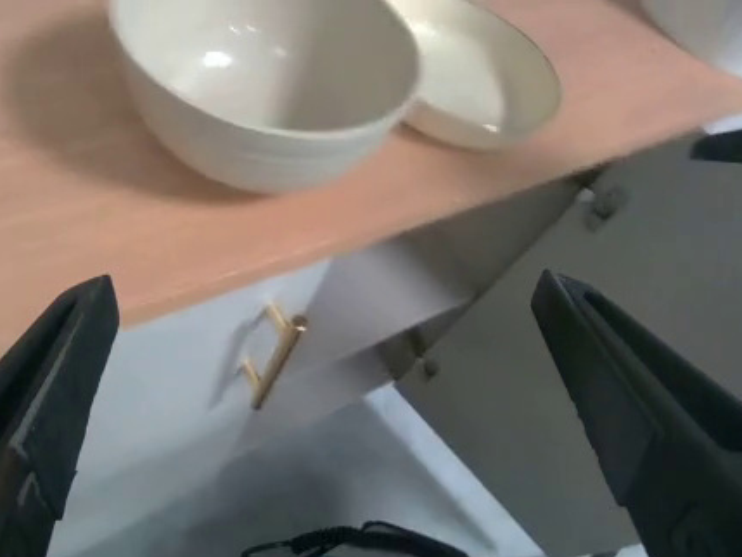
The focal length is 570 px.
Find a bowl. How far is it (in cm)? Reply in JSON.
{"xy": [275, 80], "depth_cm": 28.7}
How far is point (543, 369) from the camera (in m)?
0.72
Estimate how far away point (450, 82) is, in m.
0.36
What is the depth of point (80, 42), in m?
0.29
